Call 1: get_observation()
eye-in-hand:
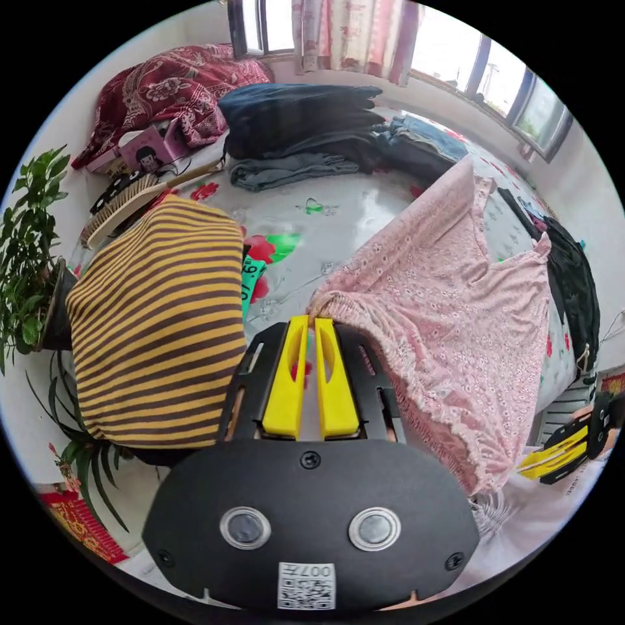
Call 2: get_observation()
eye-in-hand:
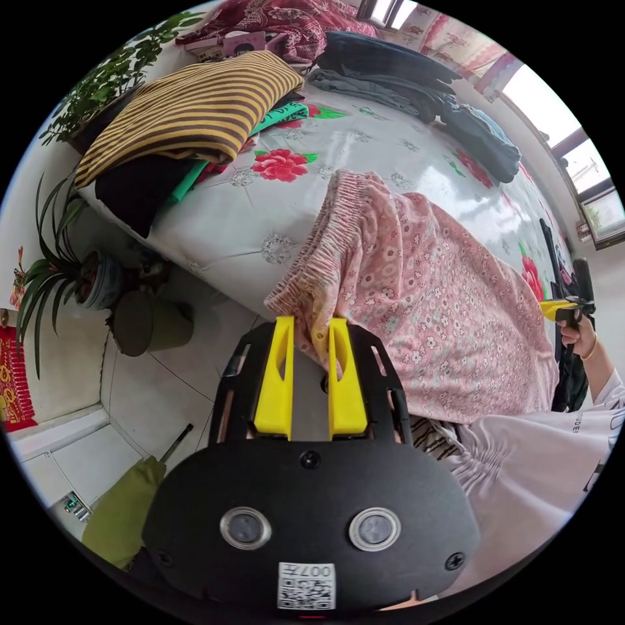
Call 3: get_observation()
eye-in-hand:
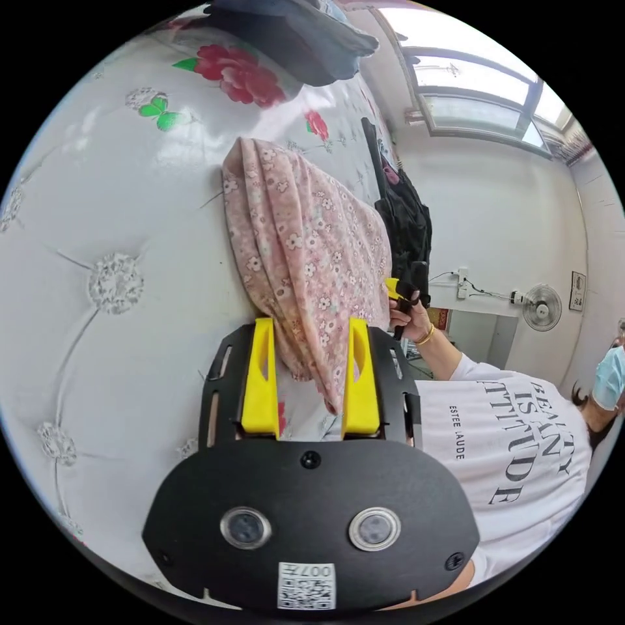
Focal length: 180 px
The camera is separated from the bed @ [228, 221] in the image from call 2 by 8.7 inches.
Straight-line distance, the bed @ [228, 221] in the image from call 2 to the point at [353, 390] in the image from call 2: 10.4 inches.
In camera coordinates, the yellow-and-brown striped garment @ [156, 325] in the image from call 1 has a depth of 6.0 inches.
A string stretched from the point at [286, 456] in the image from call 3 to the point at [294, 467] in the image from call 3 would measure 0.2 inches.
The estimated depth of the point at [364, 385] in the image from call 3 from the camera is 3.0 inches.
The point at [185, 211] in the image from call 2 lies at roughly 8.5 inches from the camera.
